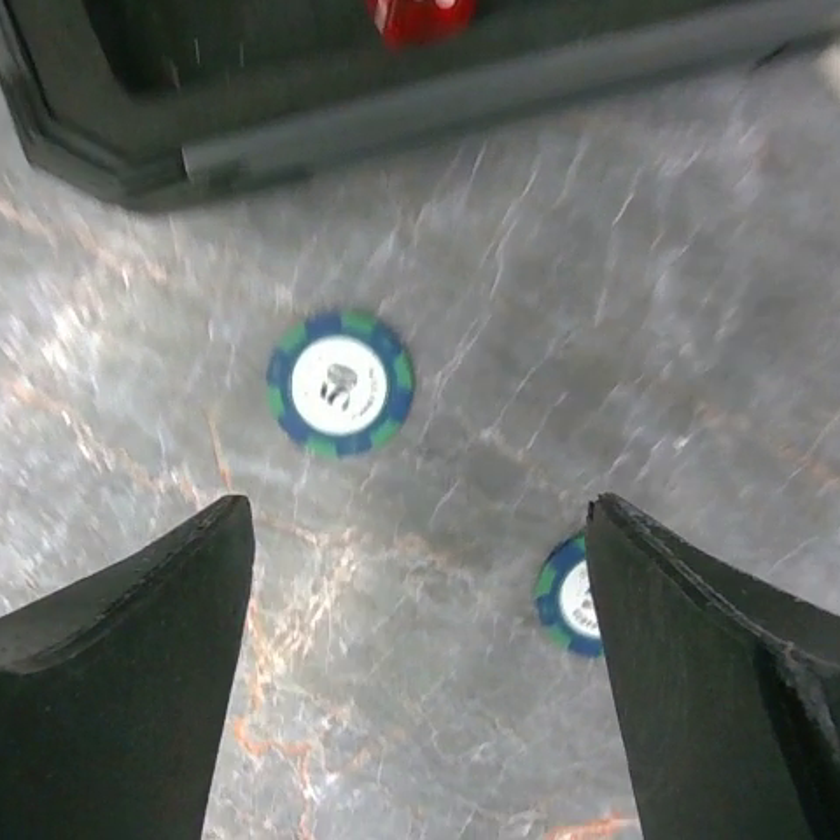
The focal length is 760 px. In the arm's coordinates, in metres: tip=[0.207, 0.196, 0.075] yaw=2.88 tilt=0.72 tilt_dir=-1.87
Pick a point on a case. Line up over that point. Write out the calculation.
Case: pixel (191, 100)
Where the gripper would land: (415, 443)
Gap right in the picture ~ -0.041 m
Gap up in the picture ~ 0.077 m
Picture right, in the arm's axes = (cos(yaw), sin(yaw)) = (cos(2.88), sin(2.88)) = (-0.966, 0.259)
Picture up, in the arm's axes = (-sin(yaw), cos(yaw)) = (-0.259, -0.966)
Move = gap right * picture right + gap up * picture up = -0.041 * (-0.966, 0.259) + 0.077 * (-0.259, -0.966) = (0.020, -0.085) m
New position = tip + move = (0.207, 0.196) + (0.020, -0.085) = (0.227, 0.111) m
Distance to move = sqrt(0.020**2 + (-0.085)**2) = 0.087 m
Lined up already (within 0.02 m)? 0.087 >= 0.02, so no
